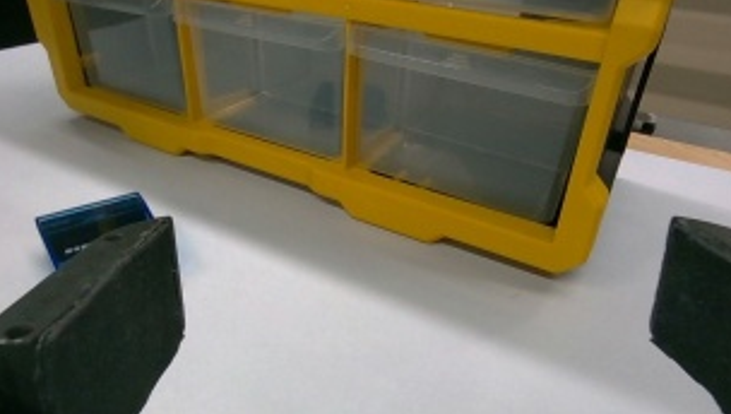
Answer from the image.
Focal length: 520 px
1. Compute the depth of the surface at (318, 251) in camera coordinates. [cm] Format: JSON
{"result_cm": 27.3}
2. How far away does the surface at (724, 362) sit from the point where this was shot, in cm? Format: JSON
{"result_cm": 8.2}
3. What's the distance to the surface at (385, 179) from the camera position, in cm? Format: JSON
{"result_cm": 29.3}
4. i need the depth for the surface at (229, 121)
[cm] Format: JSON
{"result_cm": 34.0}
